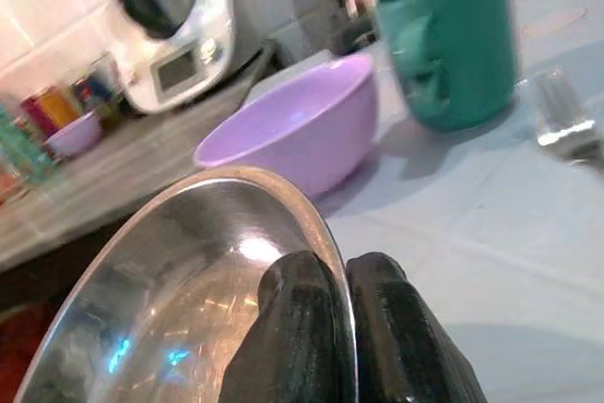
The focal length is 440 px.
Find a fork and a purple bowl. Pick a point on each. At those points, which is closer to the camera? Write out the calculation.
Fork: at (568, 134), depth ~ 22.3 cm
Purple bowl: at (75, 138), depth ~ 100.8 cm
Comparison: 22.3 < 100.8
Answer: fork
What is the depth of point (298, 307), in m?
0.072
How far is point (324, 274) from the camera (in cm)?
8.6
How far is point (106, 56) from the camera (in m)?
1.060
